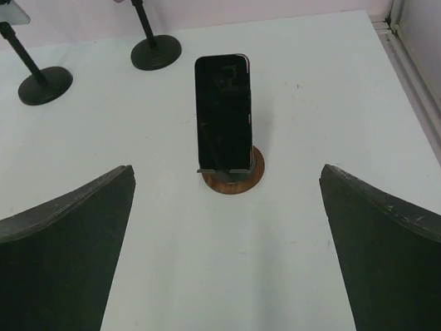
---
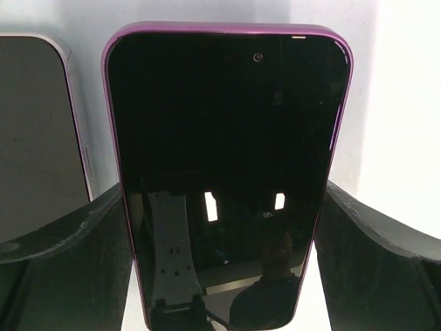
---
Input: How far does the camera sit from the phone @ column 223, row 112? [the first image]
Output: It's 41.0 cm away.
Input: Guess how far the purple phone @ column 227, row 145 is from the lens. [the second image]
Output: That's 11.4 cm.
